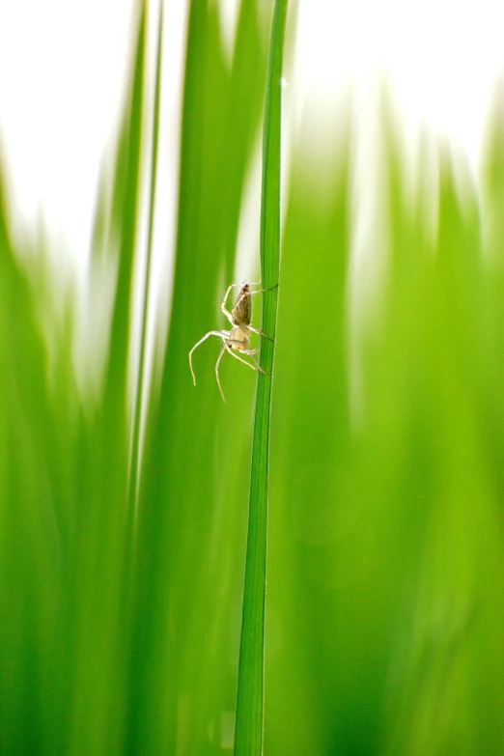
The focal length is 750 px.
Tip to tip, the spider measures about 1.7 centimetres.
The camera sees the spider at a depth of 10.7 centimetres.
